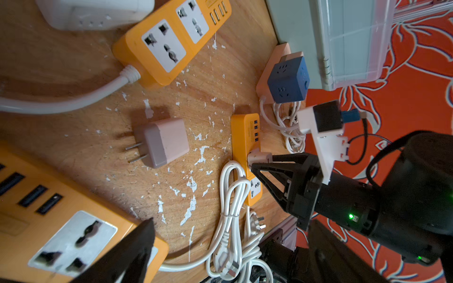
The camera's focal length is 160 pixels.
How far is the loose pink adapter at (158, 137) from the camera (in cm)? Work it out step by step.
Real size: about 4.2 cm
Edge pixels: (155, 121), (164, 164)
Apparent size = sqrt((164 - 155)^2 + (164 - 121)^2) = 44 px
Distance from the camera = focal length * real size / apparent size = 160 * 4.2 / 44 = 15.3 cm
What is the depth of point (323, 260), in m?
0.072
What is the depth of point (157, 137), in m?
0.154
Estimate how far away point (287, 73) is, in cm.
29.2
